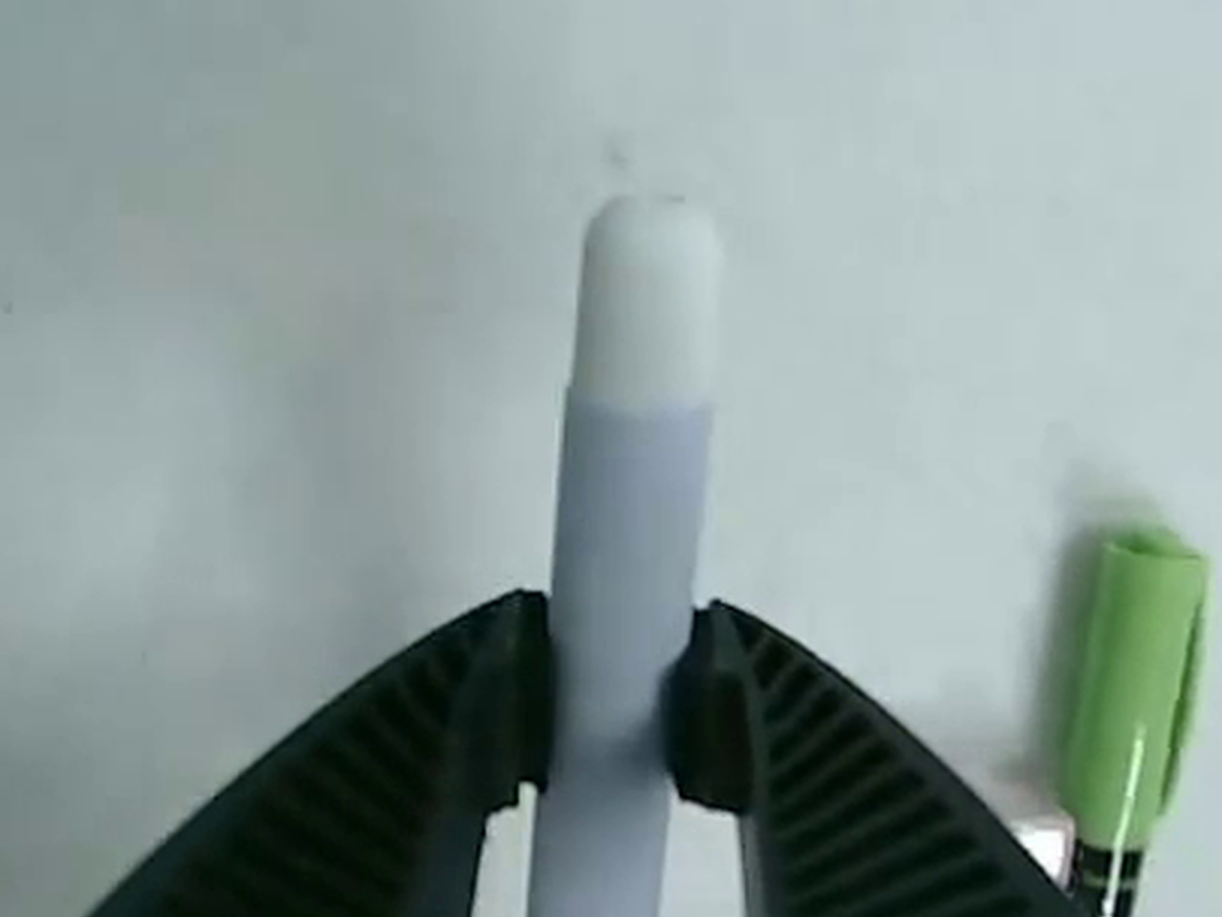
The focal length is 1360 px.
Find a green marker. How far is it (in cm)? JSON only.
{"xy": [1139, 674], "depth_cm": 18.0}
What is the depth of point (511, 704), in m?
0.127
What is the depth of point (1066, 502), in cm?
18.8
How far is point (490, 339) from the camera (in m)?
0.182
